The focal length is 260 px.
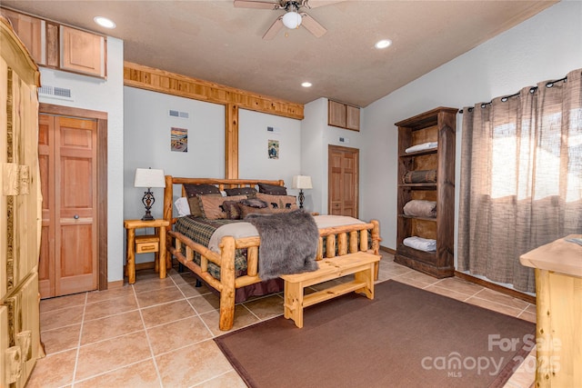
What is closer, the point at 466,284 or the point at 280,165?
the point at 466,284

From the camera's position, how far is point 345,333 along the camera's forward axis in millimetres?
2111

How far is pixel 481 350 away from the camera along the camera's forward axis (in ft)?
6.25

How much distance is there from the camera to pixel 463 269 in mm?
3395

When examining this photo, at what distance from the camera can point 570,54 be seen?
2.51 metres

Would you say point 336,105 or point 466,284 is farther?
point 336,105

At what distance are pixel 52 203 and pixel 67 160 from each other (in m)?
0.49

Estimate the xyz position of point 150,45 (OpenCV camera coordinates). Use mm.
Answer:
(-1709, -1803, 3178)

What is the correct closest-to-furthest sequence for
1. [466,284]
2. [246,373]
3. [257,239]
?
[246,373], [257,239], [466,284]

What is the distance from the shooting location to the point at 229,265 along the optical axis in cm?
213

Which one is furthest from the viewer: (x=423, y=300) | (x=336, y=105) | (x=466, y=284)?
(x=336, y=105)

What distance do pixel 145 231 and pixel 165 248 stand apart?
464mm

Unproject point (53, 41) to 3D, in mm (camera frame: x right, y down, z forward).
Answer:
(-2448, -1573, 2689)

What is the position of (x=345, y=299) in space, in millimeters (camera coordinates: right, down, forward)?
(576, 1123, 2781)

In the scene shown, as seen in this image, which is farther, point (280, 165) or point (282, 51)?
point (280, 165)

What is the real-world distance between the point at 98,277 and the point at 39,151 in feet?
4.80

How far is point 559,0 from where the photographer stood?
2555mm

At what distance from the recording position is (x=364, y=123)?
5488 millimetres

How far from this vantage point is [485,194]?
3.16 m

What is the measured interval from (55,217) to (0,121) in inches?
81.5

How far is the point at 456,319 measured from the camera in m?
2.35

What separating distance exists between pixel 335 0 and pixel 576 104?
2336 mm

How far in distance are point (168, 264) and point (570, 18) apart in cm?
534
